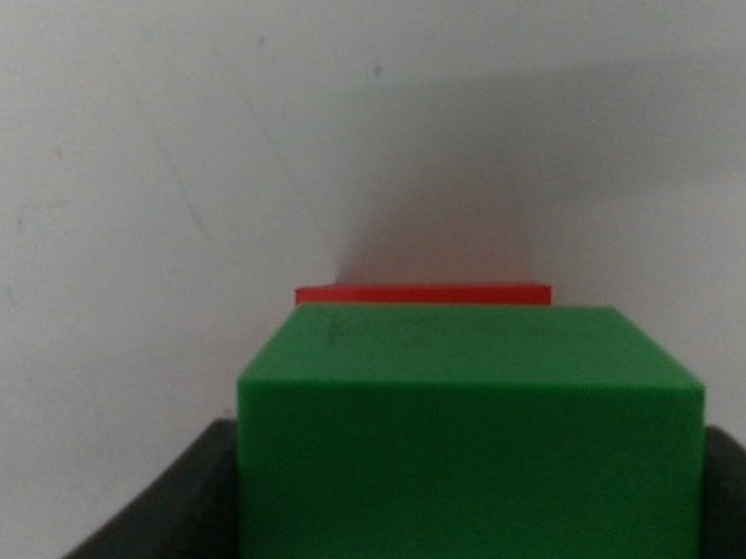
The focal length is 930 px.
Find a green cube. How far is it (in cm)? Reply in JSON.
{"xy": [473, 438], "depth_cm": 10.9}
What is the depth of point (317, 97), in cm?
22.3
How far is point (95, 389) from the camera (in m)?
0.228
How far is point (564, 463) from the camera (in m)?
0.109
